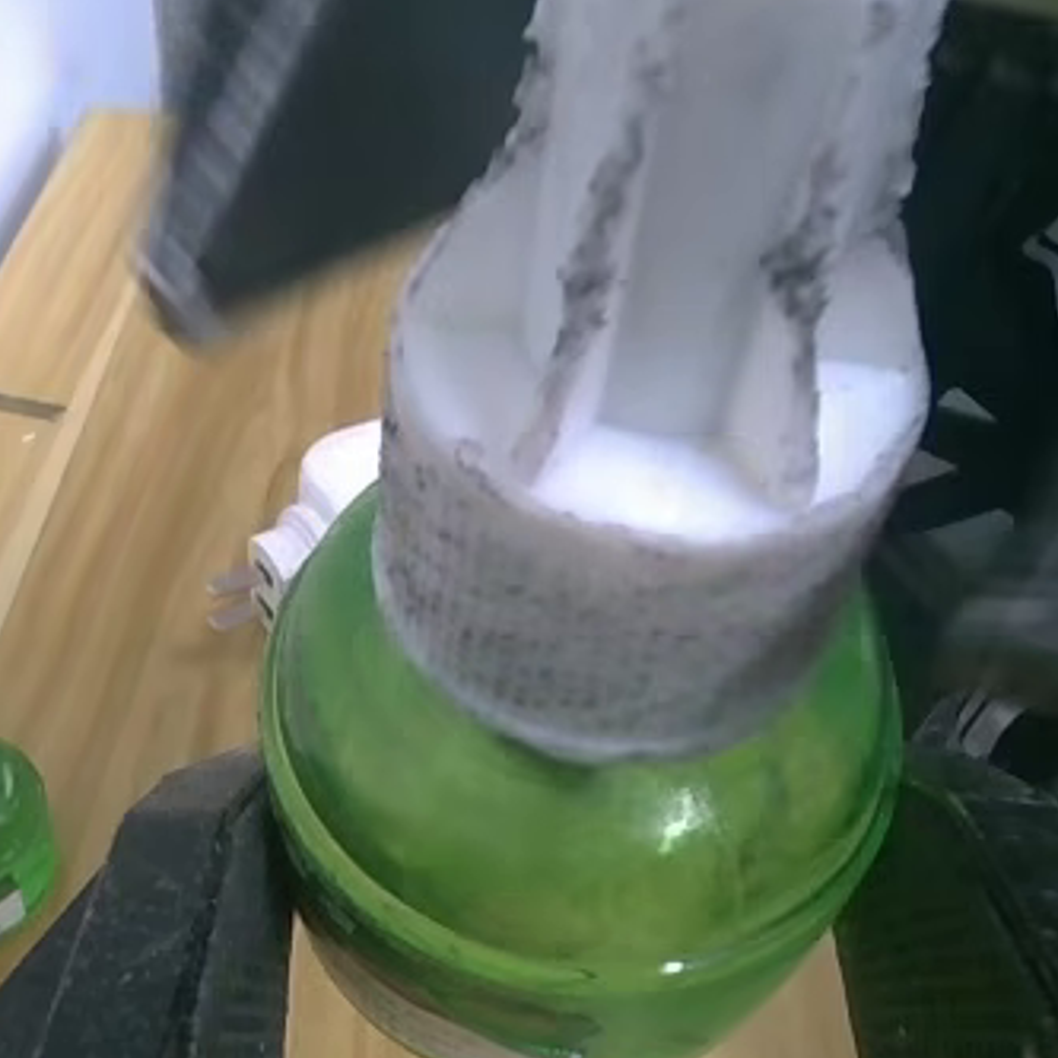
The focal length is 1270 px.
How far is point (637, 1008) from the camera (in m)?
0.072
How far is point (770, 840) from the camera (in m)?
0.068
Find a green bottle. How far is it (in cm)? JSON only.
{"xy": [541, 922], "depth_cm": 6.7}
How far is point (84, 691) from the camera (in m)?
0.326
